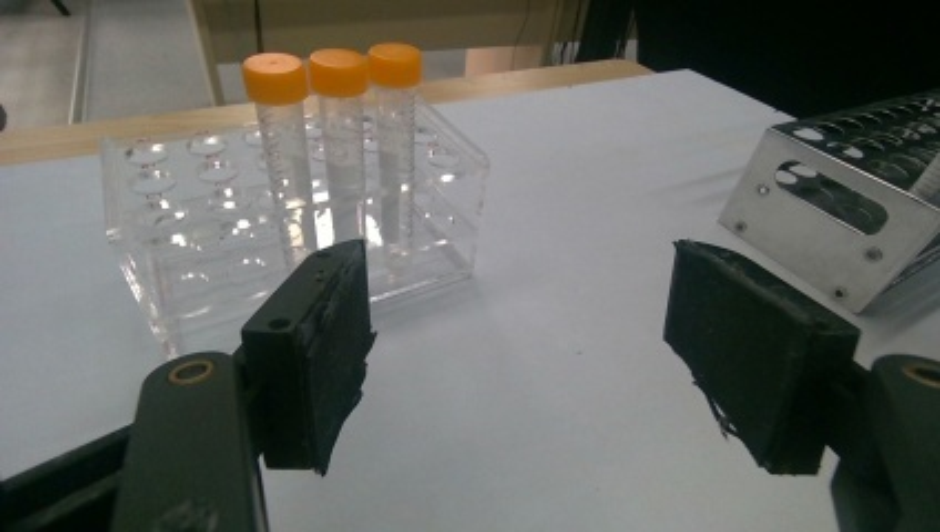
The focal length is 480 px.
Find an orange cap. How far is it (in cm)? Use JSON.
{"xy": [271, 72], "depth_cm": 16.1}
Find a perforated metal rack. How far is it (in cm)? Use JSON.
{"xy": [823, 207], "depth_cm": 29.1}
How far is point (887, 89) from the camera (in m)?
0.879
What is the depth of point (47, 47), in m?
2.148
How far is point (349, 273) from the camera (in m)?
0.089
